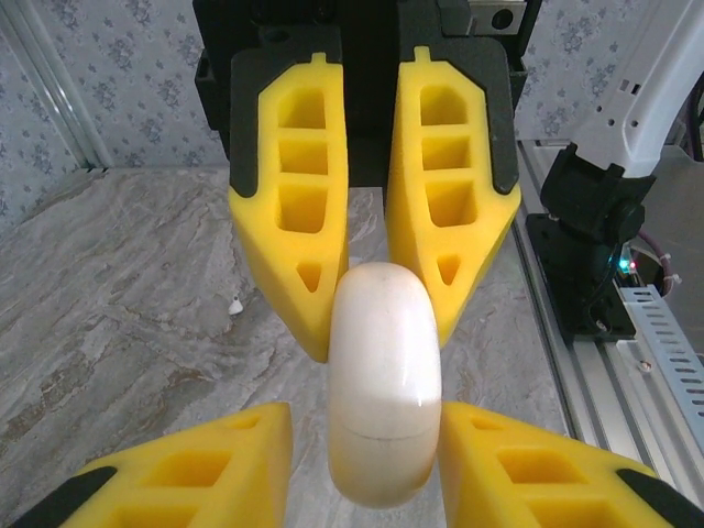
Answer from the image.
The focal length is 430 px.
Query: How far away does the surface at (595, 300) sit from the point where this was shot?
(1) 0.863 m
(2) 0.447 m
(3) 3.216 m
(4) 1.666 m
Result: (2)
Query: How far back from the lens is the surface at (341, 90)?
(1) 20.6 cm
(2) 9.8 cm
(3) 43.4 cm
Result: (2)
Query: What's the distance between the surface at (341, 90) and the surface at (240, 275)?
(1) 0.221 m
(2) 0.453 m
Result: (2)
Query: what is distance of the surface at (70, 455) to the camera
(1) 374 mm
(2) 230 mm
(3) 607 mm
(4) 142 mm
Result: (1)
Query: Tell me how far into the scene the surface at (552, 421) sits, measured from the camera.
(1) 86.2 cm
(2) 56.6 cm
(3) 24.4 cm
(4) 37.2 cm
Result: (4)
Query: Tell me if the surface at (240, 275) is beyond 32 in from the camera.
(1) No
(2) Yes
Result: (1)
